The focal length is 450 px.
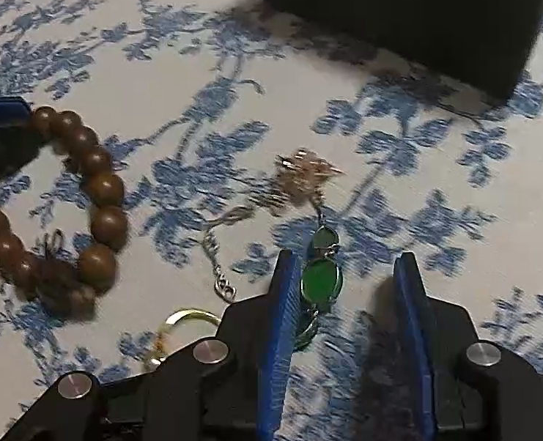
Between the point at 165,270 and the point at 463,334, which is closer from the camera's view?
the point at 463,334

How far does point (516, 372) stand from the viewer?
0.227ft

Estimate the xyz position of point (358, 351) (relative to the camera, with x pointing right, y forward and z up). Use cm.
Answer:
(2.3, 12.1, -3.7)

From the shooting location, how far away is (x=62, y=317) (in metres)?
0.136

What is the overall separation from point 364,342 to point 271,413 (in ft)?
0.185

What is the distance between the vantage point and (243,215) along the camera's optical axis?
148 millimetres

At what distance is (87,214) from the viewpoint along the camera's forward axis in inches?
6.10

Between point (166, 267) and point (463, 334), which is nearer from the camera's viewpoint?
point (463, 334)

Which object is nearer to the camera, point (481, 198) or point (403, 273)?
point (403, 273)

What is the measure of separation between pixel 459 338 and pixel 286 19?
169mm

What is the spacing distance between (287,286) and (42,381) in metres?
0.089

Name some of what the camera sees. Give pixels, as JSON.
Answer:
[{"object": "green-stoned necklace", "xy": [321, 285]}]

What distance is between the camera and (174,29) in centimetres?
20.5

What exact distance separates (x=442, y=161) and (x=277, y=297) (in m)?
0.086

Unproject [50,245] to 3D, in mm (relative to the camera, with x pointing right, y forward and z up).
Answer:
(-80, 150, -11)

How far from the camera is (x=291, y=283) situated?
0.343 ft

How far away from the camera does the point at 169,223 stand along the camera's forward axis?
14.9 cm

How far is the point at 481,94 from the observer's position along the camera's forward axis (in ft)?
0.534
